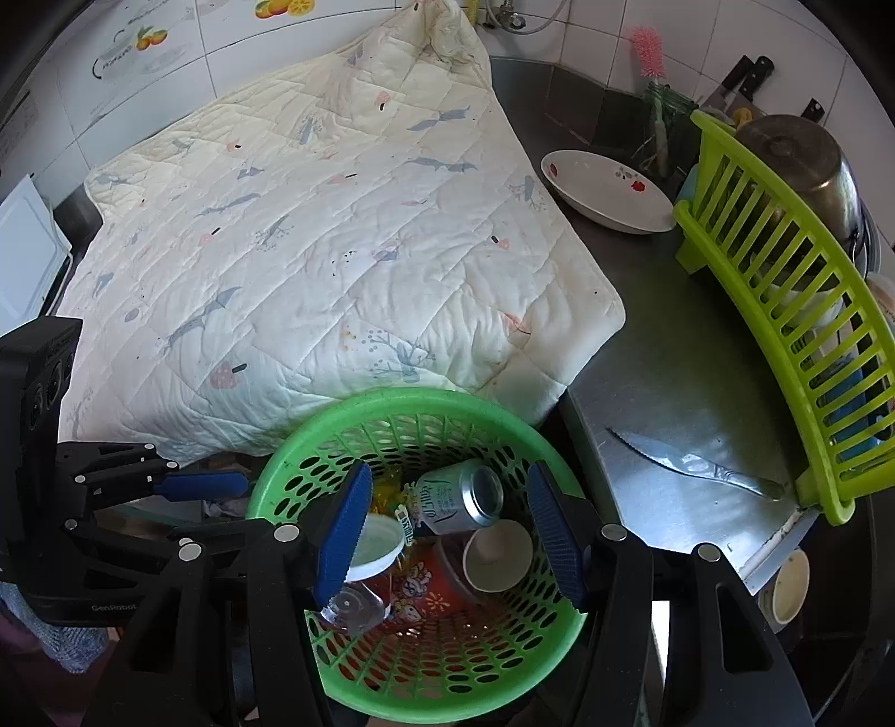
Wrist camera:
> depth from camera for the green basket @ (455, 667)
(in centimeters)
approx. 22.7 cm
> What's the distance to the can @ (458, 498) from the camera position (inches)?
approx. 10.9 in
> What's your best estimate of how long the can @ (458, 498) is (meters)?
approx. 0.089 m
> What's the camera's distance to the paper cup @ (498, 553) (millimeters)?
approx. 300 mm
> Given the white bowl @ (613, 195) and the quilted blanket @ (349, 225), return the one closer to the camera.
the quilted blanket
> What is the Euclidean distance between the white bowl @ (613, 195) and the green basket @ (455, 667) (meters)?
approx. 0.563 m
